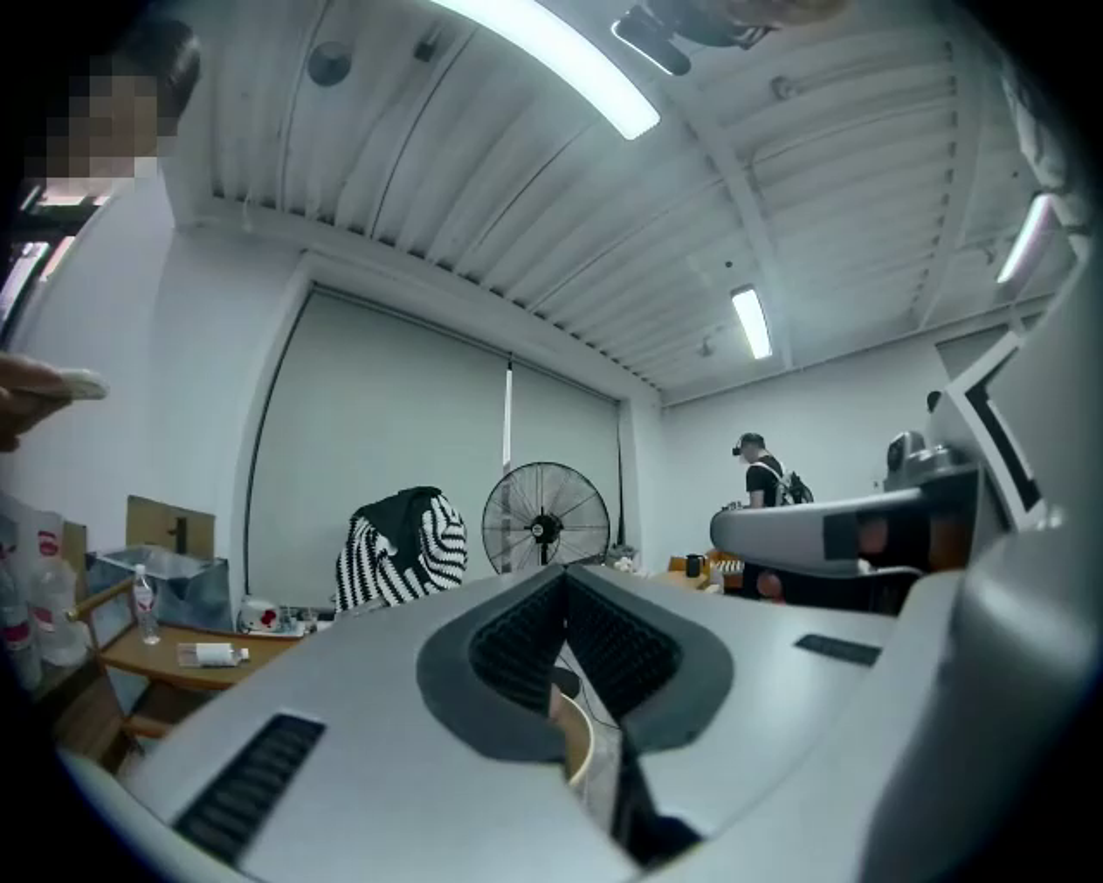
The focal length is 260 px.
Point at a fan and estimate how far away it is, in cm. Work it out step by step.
Location: (542, 516)
Opposite edges: (483, 521), (606, 507)
Size in pixels = sqrt((606 - 483)^2 + (521 - 507)^2) = 124 px
Physical size: about 69.5 cm
Distance from the camera = focal length * physical size / size in pixels = 260 * 69.5 / 124 = 145.7 cm
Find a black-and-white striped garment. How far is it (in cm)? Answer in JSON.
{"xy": [369, 575], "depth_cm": 82.8}
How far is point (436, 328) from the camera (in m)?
1.874
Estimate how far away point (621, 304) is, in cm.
210.8
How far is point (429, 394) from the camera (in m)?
1.778
